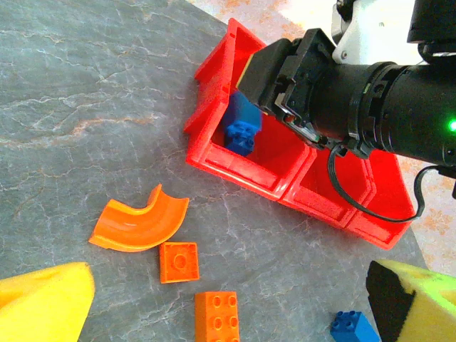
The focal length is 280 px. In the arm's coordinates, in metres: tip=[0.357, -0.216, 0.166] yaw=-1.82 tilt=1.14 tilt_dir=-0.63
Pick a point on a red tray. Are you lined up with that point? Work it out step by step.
Red tray: at (283, 170)
Spot straight below the gripper: (95, 310)
Gap right in the picture ≈ 0.154 m
Gap up in the picture ≈ 0.146 m
Picture right, in the arm's axes = (cos(yaw), sin(yaw)) = (cos(-1.82), sin(-1.82)) = (-0.247, -0.969)
Picture up, in the arm's axes = (-sin(yaw), cos(yaw)) = (0.969, -0.247)
Move = gap right · picture right + gap up · picture up = 0.154 · (-0.247, -0.969) + 0.146 · (0.969, -0.247) = (0.103, -0.185) m
Target = tip + move = (0.357, -0.216) + (0.103, -0.185) = (0.460, -0.401) m
Distance to move = √(0.103² + (-0.185)²) = 0.212 m
Lined up (within 0.02 m)? 0.212 ≥ 0.02, so no
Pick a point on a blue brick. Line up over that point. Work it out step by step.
Blue brick: at (350, 327)
Spot straight below the gripper: (95, 310)
Gap right in the picture ≈ 0.265 m
Gap up in the picture ≈ -0.005 m
Picture right, in the arm's axes = (cos(yaw), sin(yaw)) = (cos(-1.82), sin(-1.82)) = (-0.247, -0.969)
Picture up, in the arm's axes = (-sin(yaw), cos(yaw)) = (0.969, -0.247)
Move = gap right · picture right + gap up · picture up = 0.265 · (-0.247, -0.969) + (-0.005) · (0.969, -0.247) = (-0.070, -0.256) m
Target = tip + move = (0.357, -0.216) + (-0.070, -0.256) = (0.287, -0.472) m
Distance to move = √((-0.070)² + (-0.256)²) = 0.265 m
Lined up before the move (within 0.02 m)? 0.265 ≥ 0.02, so no
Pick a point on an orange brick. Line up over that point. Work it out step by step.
Orange brick: at (216, 308)
Spot straight below the gripper: (95, 310)
Gap right in the picture ≈ 0.088 m
Gap up in the picture ≈ 0.006 m
Picture right, in the arm's axes = (cos(yaw), sin(yaw)) = (cos(-1.82), sin(-1.82)) = (-0.247, -0.969)
Picture up, in the arm's axes = (-sin(yaw), cos(yaw)) = (0.969, -0.247)
Move = gap right · picture right + gap up · picture up = 0.088 · (-0.247, -0.969) + 0.006 · (0.969, -0.247) = (-0.016, -0.087) m
Target = tip + move = (0.357, -0.216) + (-0.016, -0.087) = (0.341, -0.303) m
Distance to move = √((-0.016)² + (-0.087)²) = 0.088 m
Lined up before the move (within 0.02 m)? 0.088 ≥ 0.02, so no
